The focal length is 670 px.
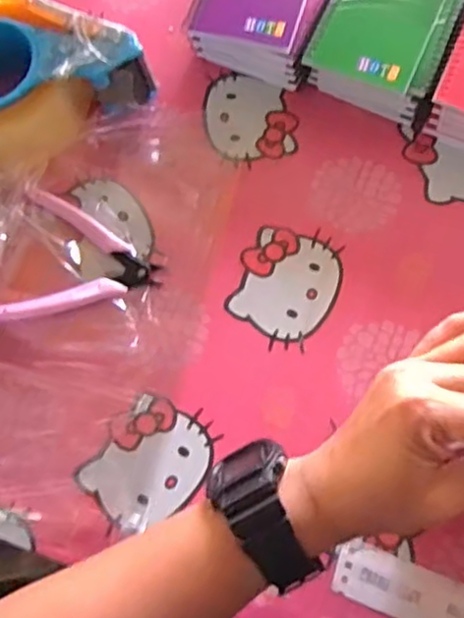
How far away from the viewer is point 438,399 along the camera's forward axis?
29.7 cm

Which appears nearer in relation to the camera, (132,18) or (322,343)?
(322,343)

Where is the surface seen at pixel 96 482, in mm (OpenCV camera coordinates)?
(-88, 112, 464)

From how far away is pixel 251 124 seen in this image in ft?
1.717

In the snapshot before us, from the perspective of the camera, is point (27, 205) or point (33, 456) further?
point (27, 205)

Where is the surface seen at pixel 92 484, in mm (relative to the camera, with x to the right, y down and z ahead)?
(-91, 114, 463)

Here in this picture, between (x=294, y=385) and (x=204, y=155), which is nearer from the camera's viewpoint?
(x=294, y=385)

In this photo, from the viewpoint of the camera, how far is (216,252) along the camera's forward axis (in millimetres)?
495

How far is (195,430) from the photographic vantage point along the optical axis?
46.6 cm

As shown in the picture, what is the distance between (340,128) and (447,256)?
131 mm

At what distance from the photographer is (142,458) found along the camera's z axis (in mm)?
465

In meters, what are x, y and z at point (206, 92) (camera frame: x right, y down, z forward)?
(-0.020, -0.177, 0.534)

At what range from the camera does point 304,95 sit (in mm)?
527

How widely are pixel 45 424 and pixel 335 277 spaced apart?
0.225m

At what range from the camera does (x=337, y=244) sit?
491 mm

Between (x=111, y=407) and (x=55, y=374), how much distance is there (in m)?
0.046

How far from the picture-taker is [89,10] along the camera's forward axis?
0.559 m

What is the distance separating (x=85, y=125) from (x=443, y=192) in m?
0.283

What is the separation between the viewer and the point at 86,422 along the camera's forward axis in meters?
0.472

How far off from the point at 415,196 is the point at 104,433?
28.2cm

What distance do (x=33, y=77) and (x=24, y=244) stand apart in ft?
0.404
